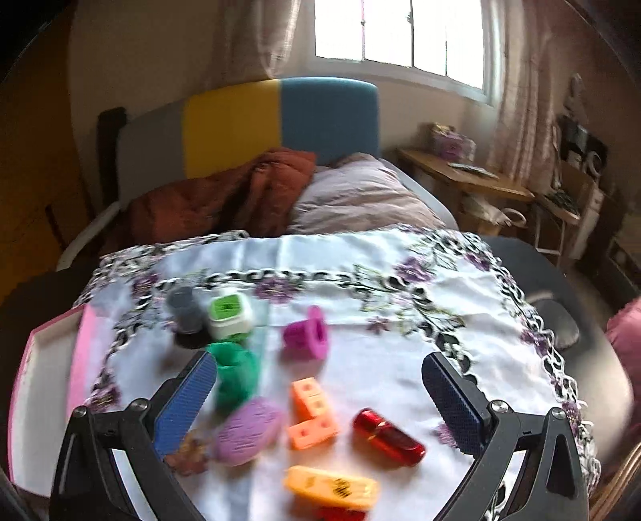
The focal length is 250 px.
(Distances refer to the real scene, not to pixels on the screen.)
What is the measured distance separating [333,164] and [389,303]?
2.186 ft

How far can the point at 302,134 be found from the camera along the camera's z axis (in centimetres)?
75.8

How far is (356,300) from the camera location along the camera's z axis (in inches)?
12.34

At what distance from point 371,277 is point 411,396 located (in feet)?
0.591

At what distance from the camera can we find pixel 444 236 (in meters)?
0.436

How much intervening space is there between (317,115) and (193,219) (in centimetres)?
55.5

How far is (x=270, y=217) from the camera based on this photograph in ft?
1.897

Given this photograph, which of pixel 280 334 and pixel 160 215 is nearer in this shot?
pixel 280 334

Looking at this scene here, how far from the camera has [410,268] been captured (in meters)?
0.362

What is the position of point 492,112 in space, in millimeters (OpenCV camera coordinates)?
(1020, -982, 912)

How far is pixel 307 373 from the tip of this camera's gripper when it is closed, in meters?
0.123

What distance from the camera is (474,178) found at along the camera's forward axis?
0.740 meters

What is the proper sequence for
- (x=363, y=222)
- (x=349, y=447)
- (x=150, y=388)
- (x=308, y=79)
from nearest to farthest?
(x=349, y=447), (x=150, y=388), (x=363, y=222), (x=308, y=79)

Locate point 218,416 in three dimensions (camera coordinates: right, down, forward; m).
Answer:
(-0.095, 0.128, 0.194)

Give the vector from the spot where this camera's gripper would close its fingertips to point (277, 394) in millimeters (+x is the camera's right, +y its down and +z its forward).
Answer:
(-41, 73, 89)

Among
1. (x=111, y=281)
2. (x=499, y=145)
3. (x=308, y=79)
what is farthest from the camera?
(x=499, y=145)

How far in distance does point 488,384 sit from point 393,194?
46.1cm

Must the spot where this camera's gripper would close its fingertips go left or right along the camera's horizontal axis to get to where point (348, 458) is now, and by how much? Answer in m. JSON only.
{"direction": "right", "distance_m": 0.024}

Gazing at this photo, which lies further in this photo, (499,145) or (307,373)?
(499,145)

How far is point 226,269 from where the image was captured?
35.8cm

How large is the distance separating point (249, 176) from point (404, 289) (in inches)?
20.64

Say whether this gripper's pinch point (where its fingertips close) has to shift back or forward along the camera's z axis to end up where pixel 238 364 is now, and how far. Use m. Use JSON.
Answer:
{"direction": "forward", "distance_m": 0.059}

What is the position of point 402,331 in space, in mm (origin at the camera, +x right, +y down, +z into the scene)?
(99, 60, 276)

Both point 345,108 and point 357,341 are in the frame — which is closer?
point 357,341

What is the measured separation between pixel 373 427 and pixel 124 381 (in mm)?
271

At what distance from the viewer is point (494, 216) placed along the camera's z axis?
0.790 m

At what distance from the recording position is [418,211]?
1.704ft
